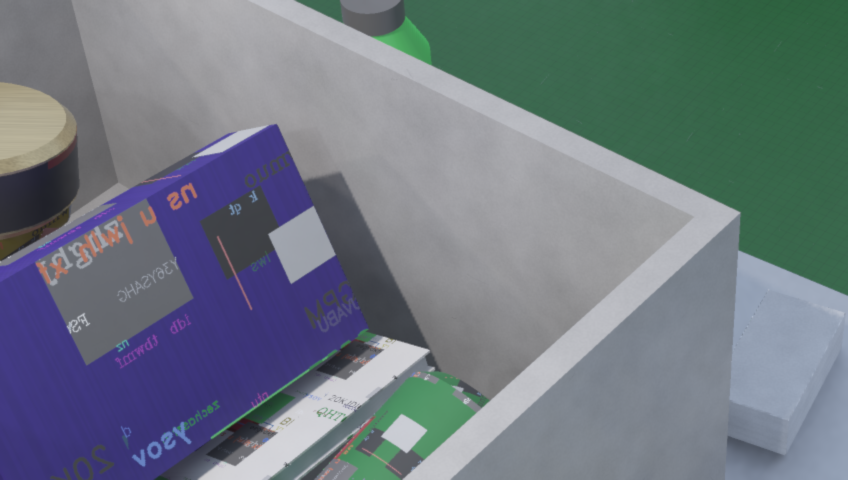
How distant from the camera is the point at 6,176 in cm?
66.8

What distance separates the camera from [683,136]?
206.2 centimetres

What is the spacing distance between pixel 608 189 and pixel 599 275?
0.04 m

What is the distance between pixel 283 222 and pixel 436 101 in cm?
8.4

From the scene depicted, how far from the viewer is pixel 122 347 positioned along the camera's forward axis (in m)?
0.65

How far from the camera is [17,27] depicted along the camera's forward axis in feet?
2.63

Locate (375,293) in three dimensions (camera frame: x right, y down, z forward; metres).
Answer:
(-0.022, 0.024, 0.775)

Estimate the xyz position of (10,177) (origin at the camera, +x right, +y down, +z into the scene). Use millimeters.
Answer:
(-160, -24, 669)

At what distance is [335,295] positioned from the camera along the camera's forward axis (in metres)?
0.71

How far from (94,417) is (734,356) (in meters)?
0.28

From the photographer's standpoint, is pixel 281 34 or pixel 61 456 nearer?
pixel 61 456

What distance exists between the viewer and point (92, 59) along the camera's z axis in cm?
84.0

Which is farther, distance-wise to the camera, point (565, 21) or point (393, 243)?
point (565, 21)

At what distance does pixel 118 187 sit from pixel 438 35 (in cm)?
139.4

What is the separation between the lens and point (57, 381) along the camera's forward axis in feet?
2.06

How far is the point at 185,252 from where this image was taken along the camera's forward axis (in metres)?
0.67

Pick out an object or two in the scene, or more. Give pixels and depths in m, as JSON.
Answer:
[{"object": "block", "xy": [781, 369], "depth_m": 0.736}]

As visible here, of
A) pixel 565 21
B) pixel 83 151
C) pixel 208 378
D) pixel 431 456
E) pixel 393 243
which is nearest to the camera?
pixel 431 456
